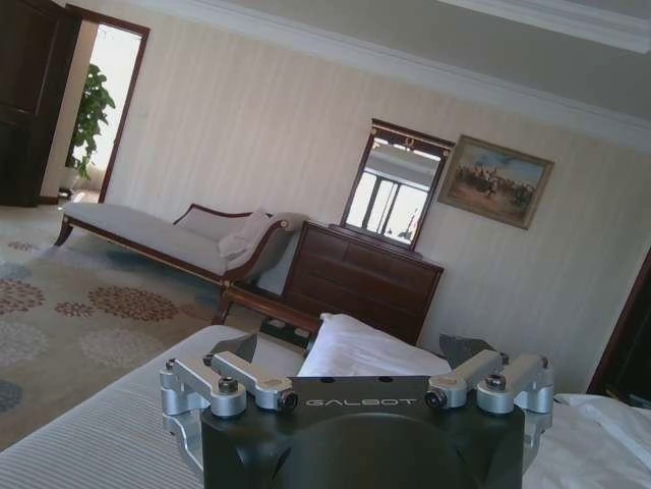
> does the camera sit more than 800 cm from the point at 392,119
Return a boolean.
false
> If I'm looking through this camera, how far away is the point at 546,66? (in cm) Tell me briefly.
The point at 546,66 has a depth from the camera of 286.0 cm.
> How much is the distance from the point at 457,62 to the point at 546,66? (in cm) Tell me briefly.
The estimated distance from the point at 546,66 to the point at 457,62 is 69.0 cm.
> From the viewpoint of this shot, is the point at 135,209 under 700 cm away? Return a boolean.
true
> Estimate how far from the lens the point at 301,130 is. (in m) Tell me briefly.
In this image, the depth of the point at 301,130 is roughly 3.665 m.
